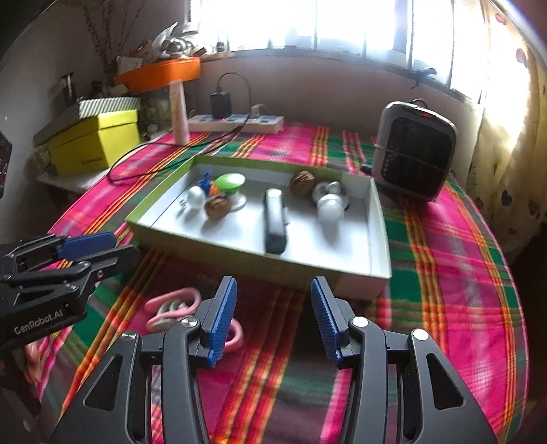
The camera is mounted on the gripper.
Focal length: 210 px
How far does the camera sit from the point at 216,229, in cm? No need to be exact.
about 21 centimetres
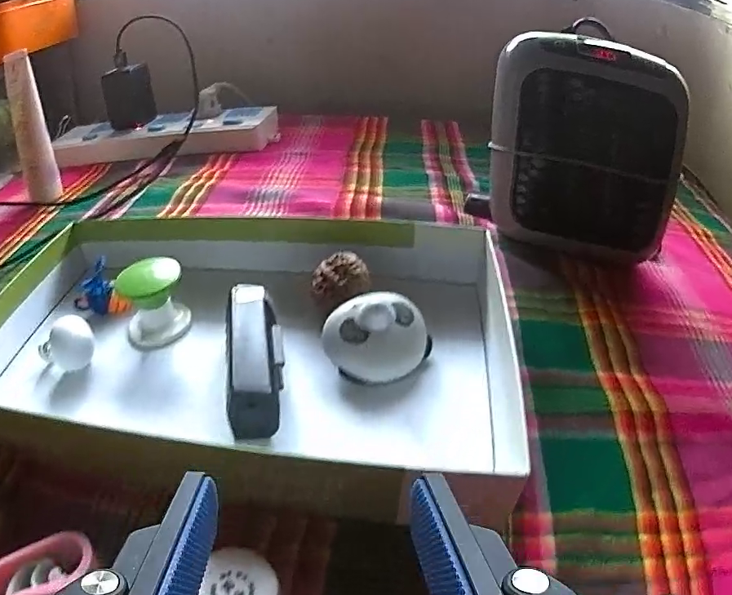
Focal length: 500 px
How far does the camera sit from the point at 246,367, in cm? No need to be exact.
about 18 centimetres
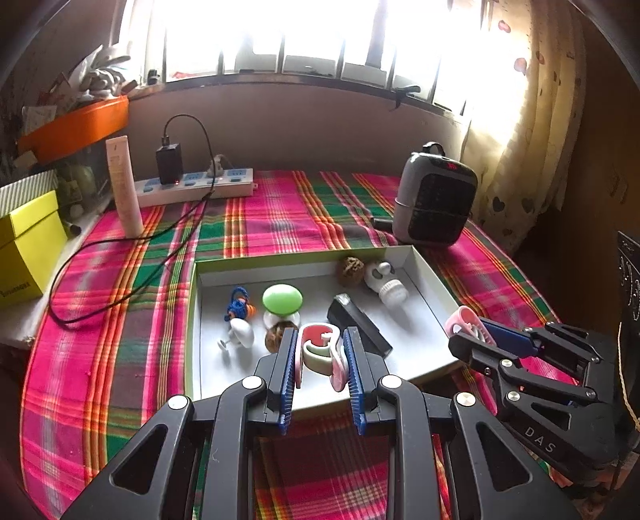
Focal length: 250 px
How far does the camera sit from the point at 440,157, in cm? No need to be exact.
about 27 centimetres
